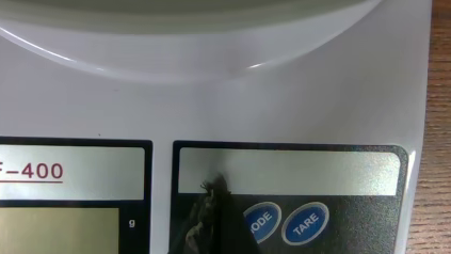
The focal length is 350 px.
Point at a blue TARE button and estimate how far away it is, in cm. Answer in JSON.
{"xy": [304, 224], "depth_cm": 10.2}
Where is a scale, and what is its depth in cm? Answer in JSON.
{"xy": [50, 158], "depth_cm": 9.0}
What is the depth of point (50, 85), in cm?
8.8
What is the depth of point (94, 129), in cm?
9.0
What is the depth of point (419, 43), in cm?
10.1
